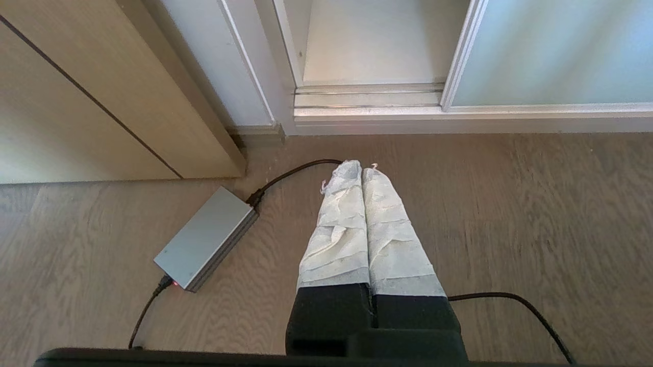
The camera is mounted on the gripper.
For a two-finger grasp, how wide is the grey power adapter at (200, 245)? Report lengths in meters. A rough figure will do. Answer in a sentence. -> From the image, the width of the grey power adapter at (200, 245) is estimated at 0.11 metres.
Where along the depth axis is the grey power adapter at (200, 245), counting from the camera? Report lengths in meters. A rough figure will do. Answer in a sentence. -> The image puts the grey power adapter at (200, 245) at a depth of 0.68 metres.
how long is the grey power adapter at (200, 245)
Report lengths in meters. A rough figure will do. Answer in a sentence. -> At its longest, the grey power adapter at (200, 245) measures roughly 0.20 metres.
